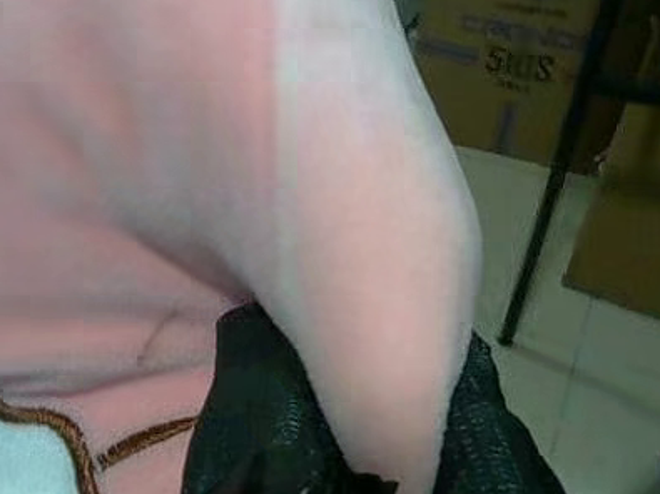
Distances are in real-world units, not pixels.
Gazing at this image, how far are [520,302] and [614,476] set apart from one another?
274mm

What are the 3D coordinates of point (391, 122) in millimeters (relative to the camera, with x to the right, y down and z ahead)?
(6, -12, 69)

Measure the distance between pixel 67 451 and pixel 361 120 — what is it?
0.075 meters

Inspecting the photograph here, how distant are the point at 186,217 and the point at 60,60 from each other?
0.101 feet

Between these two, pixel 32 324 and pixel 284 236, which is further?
pixel 32 324

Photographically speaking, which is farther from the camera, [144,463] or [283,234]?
[144,463]

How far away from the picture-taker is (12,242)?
0.109 metres

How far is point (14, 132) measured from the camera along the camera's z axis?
0.104 m

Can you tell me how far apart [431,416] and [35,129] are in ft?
0.244

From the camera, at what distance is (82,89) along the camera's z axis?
0.093m

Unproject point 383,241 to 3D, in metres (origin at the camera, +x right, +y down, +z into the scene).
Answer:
(0.005, 0.000, 0.063)

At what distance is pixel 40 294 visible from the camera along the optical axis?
0.355 ft

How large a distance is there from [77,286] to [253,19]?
5.3 centimetres

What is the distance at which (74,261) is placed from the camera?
10.4 cm

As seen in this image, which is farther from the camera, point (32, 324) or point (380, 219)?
point (32, 324)

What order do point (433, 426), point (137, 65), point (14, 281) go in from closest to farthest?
point (433, 426)
point (137, 65)
point (14, 281)

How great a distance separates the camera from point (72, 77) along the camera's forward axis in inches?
3.70

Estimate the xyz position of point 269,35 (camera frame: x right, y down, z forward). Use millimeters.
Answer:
(-7, -23, 75)

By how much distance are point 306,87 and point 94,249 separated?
4.9 centimetres

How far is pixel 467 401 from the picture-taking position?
2.50 inches

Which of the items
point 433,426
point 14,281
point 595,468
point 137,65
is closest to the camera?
point 433,426

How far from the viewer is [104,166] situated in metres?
0.095

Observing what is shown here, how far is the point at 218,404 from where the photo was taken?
6.4 cm
